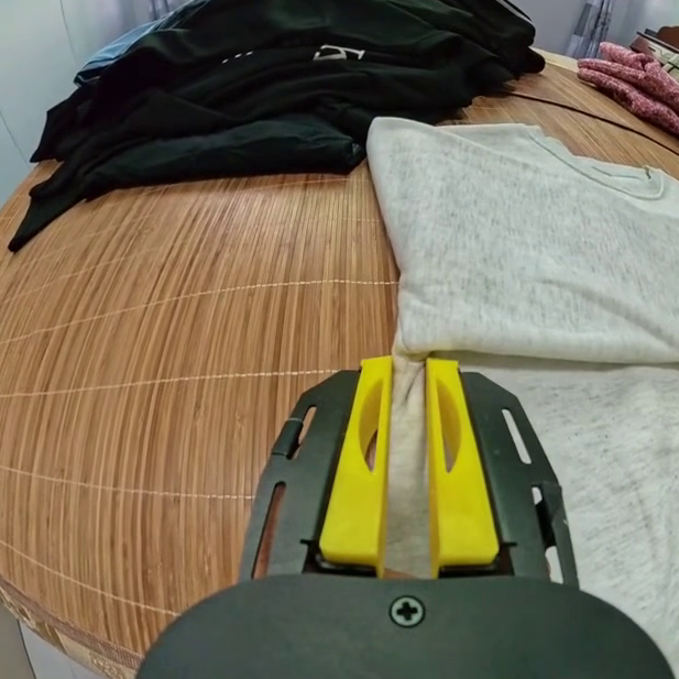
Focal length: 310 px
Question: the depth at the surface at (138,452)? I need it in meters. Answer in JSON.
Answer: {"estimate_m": 0.209}

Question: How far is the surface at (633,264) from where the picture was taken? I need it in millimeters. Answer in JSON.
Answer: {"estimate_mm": 225}

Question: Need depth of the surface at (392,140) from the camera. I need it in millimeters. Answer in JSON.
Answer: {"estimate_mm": 321}

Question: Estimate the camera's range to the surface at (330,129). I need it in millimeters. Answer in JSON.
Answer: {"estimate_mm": 356}

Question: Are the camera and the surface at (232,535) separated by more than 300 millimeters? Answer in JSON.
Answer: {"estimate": false}

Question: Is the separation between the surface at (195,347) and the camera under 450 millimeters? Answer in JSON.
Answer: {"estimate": true}

